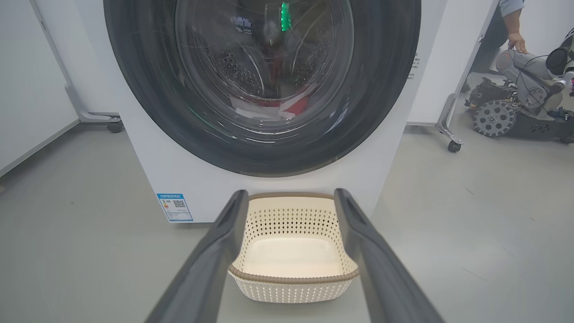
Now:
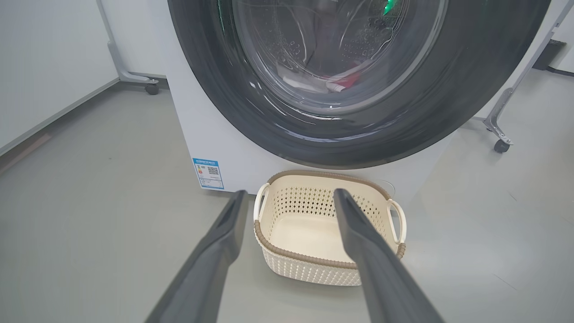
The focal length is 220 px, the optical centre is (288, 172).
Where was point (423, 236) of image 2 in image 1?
[392, 241]
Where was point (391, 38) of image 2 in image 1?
[329, 65]
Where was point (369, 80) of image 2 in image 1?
[316, 103]
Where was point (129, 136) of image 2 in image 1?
[91, 178]
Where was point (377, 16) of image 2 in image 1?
[314, 47]
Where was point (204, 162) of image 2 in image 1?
[169, 196]
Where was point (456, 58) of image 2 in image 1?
[384, 78]
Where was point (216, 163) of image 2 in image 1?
[181, 196]
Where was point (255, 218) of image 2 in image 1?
hidden
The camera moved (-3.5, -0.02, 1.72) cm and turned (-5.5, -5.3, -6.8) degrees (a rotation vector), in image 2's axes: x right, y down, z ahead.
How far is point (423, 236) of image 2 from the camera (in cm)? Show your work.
Same point in image 1: (392, 241)
Lens distortion: small
Corrected for the turn = (392, 241) rotated by (5.5, 5.3, 6.8) degrees = (407, 234)
Parallax in x = 407 − 423 = -16 px
Pixels from centre = 407 − 288 = 119 px
Depth = (focal length × move right − pixels from centre × move ahead) ÷ parallax = (220 × (-3.5) − 119 × 1.72) ÷ (-16) = (-770 − 204.68) ÷ (-16) = -974.68 ÷ (-16) = 60.9 cm
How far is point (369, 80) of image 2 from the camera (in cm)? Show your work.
Same point in image 1: (316, 103)
Lens distortion: small
Corrected for the turn = (316, 103) rotated by (5.5, 5.3, 6.8) degrees = (348, 83)
Parallax in x = 348 − 369 = -21 px
Pixels from centre = 348 − 288 = 60 px
Depth = (focal length × move right − pixels from centre × move ahead) ÷ parallax = (220 × (-3.5) − 60 × 1.72) ÷ (-21) = (-770 − 103.2) ÷ (-21) = -873.2 ÷ (-21) = 41.6 cm
